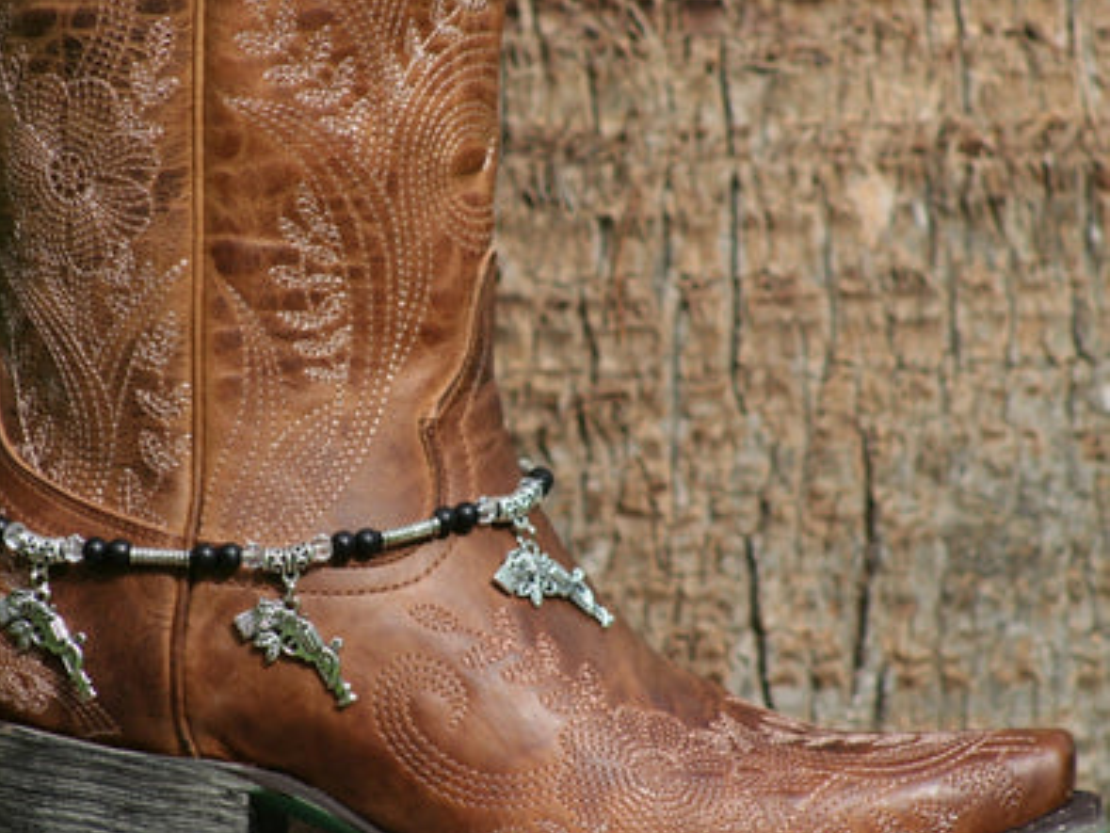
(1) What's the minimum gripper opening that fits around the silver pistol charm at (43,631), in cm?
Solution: Close to 1.3 centimetres.
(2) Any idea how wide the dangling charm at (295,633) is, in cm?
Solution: About 1.5 centimetres, judging by the image.
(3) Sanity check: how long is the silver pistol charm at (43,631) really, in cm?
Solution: My estimate is 3.3 centimetres.
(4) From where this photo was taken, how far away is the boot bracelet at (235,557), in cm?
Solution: About 52.9 centimetres from the camera.
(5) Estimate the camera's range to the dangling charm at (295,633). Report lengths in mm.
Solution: It's about 533 millimetres away.
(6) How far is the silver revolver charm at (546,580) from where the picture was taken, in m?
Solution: That's 0.548 metres.
